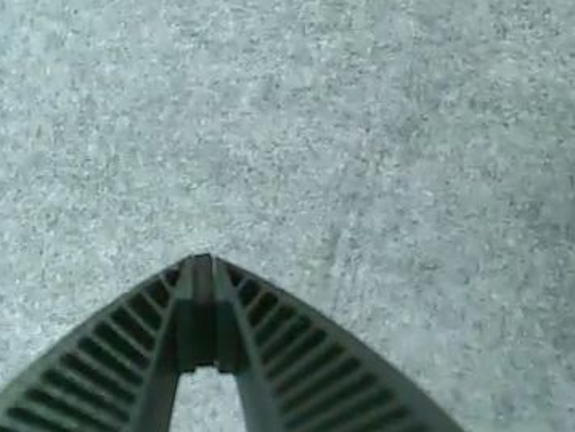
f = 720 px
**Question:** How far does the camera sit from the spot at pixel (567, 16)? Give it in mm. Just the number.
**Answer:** 344

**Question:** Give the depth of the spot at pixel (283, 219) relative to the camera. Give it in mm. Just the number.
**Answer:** 354

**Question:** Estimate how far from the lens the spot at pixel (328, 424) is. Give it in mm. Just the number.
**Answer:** 93

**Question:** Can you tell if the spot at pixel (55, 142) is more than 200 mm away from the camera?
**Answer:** Yes.

